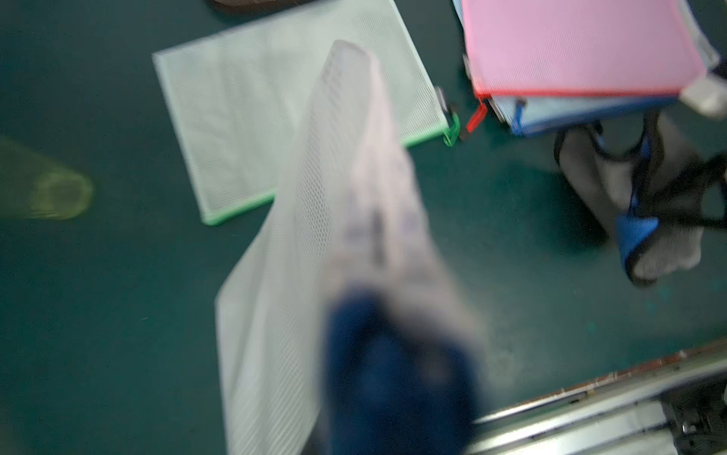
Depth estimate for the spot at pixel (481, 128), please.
roughly 14.0 in
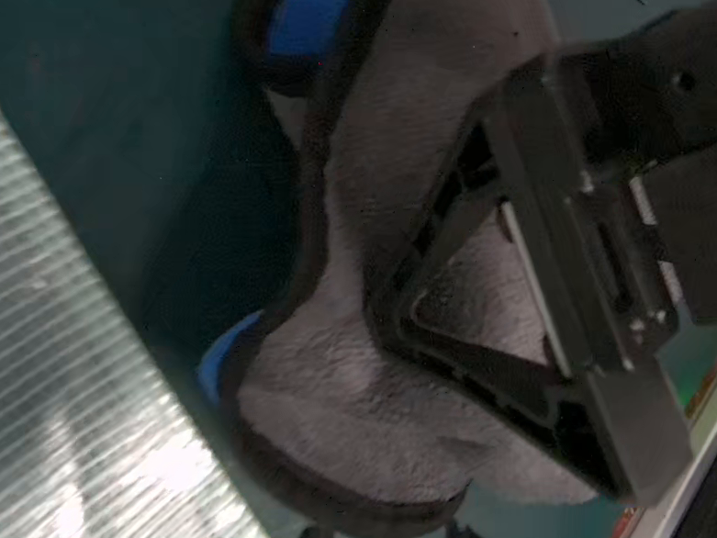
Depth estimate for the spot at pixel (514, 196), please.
roughly 3.8 in
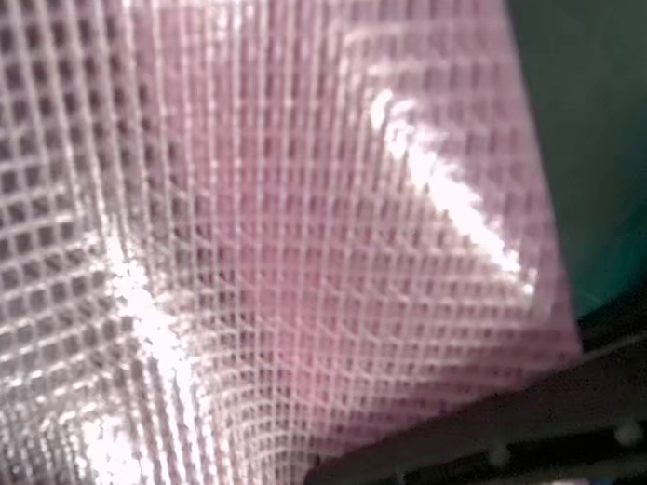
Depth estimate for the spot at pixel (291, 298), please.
roughly 3.8 in
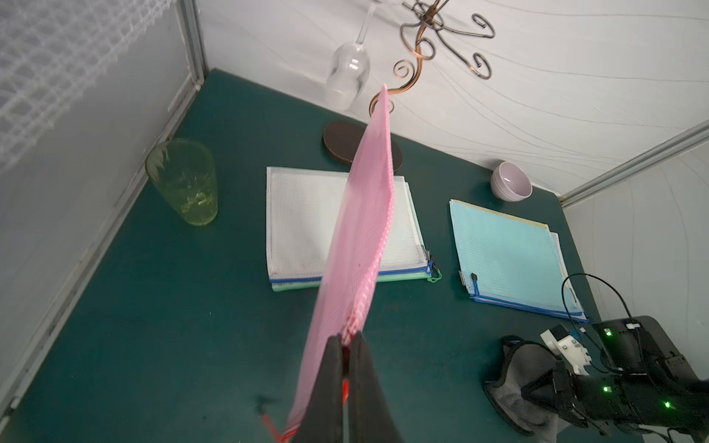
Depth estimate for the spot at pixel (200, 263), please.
roughly 16.7 in
